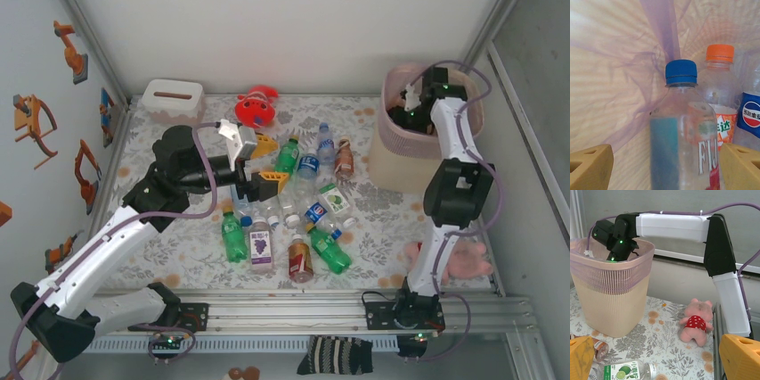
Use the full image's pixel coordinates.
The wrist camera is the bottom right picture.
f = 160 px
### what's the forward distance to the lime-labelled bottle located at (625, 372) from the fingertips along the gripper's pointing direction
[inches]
approximately 8.1 in

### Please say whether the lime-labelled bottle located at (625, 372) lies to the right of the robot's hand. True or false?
false

